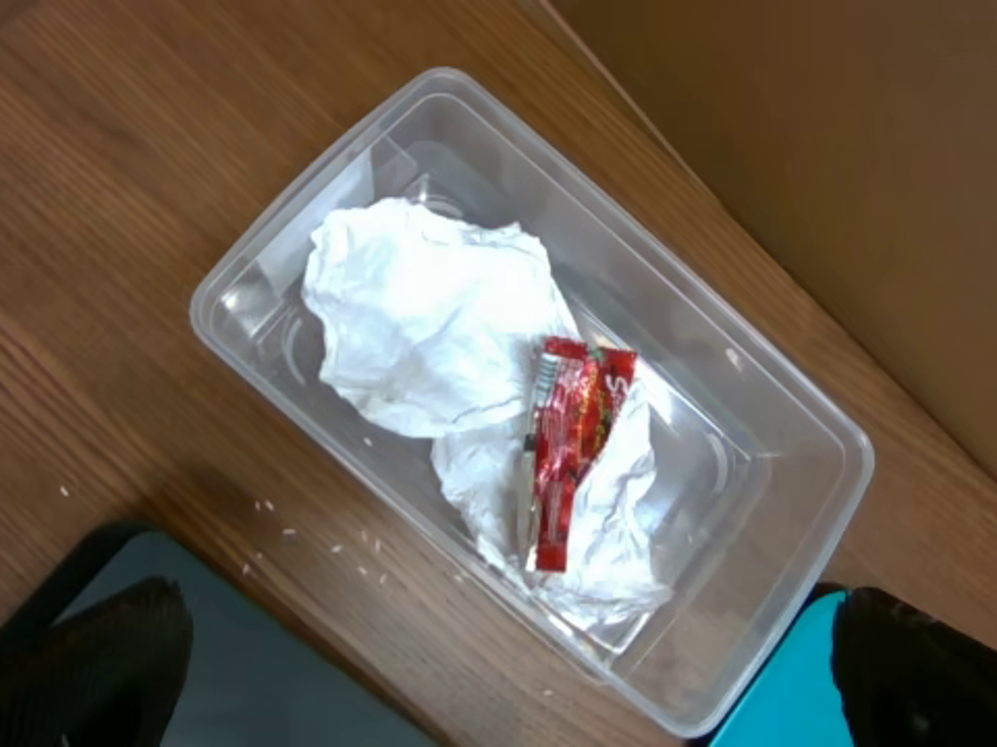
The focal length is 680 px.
Does the red wrapper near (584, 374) lie left or right of the jaws?
Answer: Right
How far does the arm still need to advance before the fingertips are even with the red wrapper?
Answer: 28.8 cm
